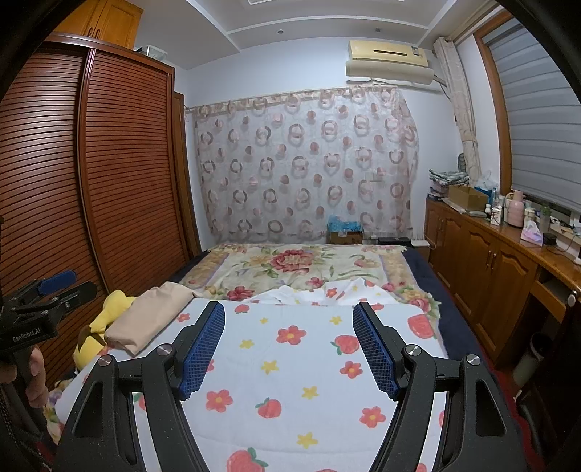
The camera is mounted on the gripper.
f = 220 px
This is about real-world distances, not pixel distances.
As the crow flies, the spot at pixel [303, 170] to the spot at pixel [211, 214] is 1.06 meters.
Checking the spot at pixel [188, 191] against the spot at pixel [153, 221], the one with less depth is the spot at pixel [153, 221].
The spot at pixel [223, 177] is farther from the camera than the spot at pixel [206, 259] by 0.76 meters.
